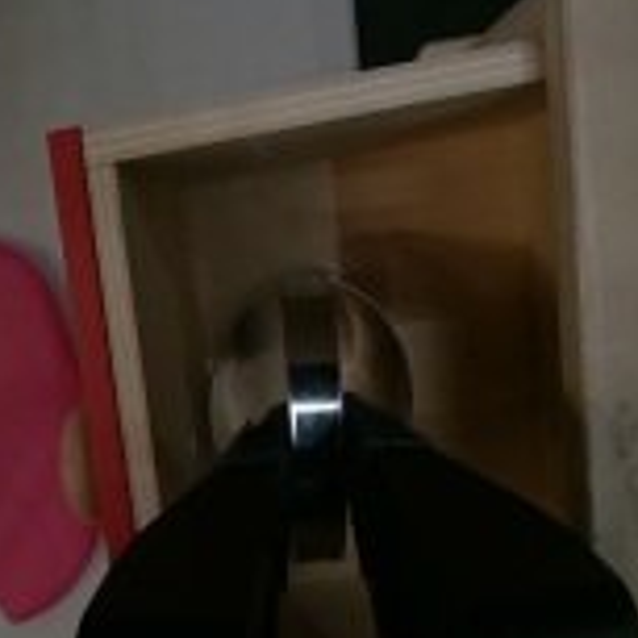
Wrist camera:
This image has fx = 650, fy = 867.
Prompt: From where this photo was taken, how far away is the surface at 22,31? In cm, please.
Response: approximately 18.8cm

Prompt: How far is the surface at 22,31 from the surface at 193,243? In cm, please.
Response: approximately 6.8cm

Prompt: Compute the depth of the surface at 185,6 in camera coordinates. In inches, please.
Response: approximately 7.5in

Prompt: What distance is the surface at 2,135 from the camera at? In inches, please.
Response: approximately 7.5in

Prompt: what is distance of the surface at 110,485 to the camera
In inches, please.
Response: approximately 4.8in

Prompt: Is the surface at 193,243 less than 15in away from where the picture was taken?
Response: yes

